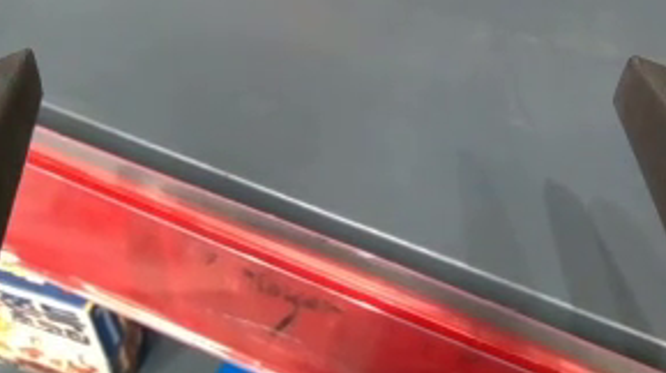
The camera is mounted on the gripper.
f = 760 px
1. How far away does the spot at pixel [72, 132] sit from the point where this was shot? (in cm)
17.4
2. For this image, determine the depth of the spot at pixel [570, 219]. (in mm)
171
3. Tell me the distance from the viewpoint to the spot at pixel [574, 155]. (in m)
0.180
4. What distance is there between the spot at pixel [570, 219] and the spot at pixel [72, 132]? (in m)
0.115
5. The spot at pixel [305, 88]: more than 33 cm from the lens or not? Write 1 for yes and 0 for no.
0
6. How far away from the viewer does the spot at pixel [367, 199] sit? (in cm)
17.1
